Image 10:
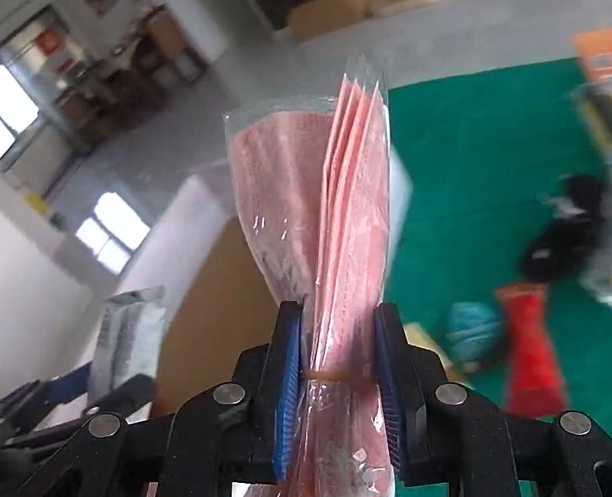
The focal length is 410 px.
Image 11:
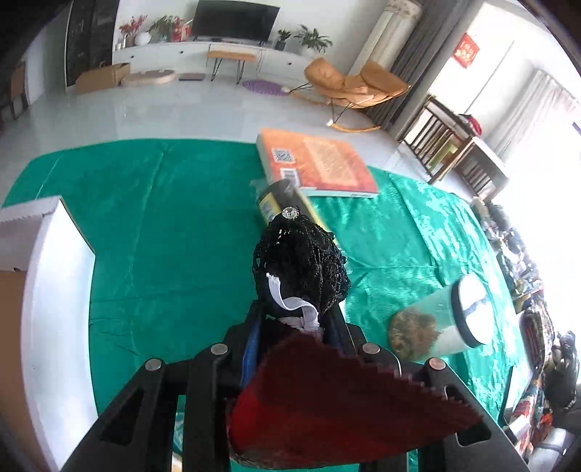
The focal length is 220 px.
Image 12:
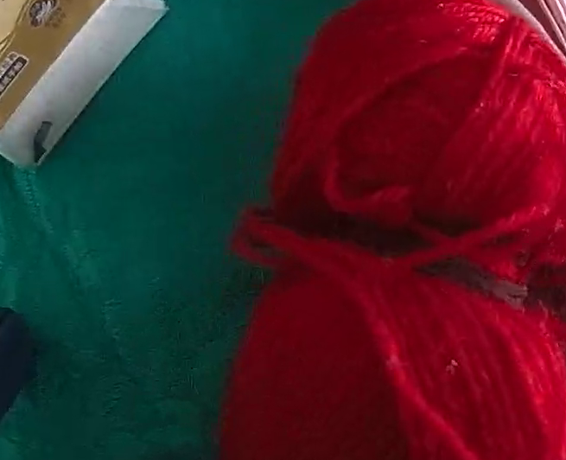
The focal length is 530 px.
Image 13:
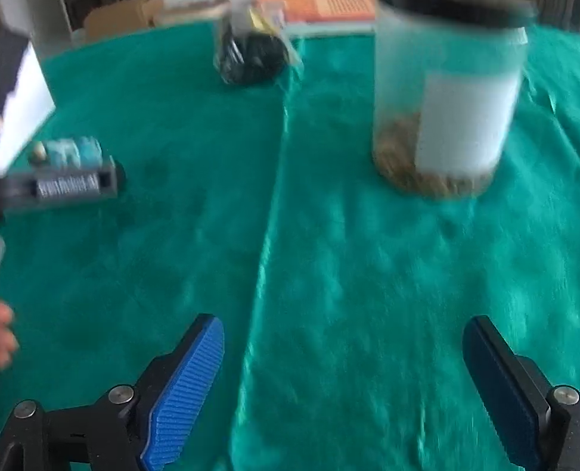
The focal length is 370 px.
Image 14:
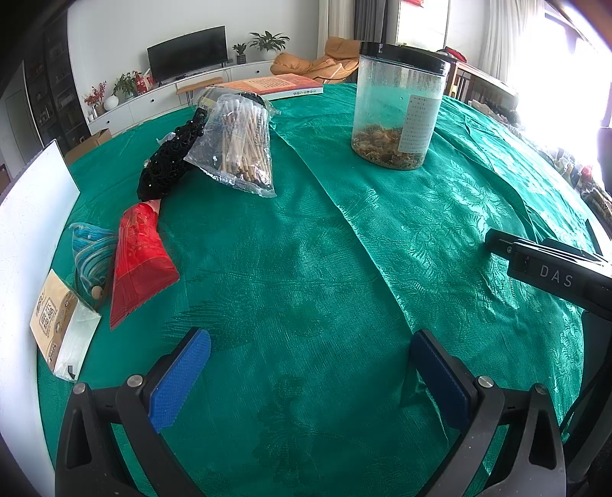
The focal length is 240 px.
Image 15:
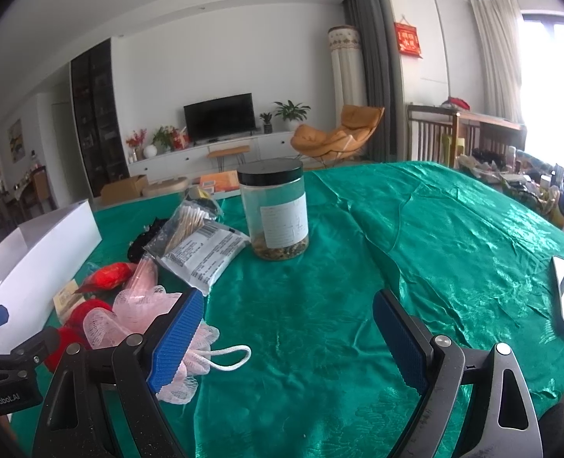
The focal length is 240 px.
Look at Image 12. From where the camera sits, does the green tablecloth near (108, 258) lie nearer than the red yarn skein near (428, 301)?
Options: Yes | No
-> No
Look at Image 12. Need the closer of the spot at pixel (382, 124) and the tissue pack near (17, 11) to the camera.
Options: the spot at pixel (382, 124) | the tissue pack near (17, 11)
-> the spot at pixel (382, 124)
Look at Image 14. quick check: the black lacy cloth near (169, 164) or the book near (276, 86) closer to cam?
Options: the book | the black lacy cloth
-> the black lacy cloth
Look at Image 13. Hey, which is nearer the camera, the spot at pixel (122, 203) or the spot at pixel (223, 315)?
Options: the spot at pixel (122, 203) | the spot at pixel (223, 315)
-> the spot at pixel (223, 315)
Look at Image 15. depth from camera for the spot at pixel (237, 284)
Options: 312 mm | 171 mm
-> 312 mm
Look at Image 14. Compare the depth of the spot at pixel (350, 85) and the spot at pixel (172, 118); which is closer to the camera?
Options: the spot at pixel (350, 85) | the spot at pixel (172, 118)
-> the spot at pixel (172, 118)
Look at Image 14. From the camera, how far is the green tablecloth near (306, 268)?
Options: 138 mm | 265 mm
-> 138 mm
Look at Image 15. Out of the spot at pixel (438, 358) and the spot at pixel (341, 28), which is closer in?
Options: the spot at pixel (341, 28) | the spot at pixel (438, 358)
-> the spot at pixel (438, 358)
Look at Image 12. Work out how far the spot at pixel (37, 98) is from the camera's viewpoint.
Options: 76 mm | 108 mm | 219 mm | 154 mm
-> 108 mm
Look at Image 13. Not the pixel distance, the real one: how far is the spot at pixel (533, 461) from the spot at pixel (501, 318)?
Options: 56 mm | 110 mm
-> 110 mm
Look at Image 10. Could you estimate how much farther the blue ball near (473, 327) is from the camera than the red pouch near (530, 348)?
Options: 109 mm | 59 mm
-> 59 mm
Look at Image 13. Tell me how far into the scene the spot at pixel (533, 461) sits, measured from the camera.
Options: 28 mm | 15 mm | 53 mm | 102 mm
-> 53 mm
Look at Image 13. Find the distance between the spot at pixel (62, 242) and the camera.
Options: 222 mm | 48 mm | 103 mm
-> 222 mm
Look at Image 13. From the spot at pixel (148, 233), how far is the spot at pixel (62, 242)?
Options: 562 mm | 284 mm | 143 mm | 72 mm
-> 72 mm
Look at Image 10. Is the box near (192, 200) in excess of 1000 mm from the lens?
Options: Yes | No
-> No
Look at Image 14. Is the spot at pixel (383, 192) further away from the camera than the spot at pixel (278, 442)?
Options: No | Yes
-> Yes
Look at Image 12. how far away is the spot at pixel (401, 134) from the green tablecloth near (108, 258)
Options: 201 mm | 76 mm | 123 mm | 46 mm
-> 76 mm
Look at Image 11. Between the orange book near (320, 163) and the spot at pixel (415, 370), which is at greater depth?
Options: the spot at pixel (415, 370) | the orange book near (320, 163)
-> the orange book near (320, 163)
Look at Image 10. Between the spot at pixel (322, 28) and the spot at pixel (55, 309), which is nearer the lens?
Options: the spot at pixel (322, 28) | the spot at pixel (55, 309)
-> the spot at pixel (55, 309)
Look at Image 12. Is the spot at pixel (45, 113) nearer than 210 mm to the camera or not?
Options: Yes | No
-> Yes
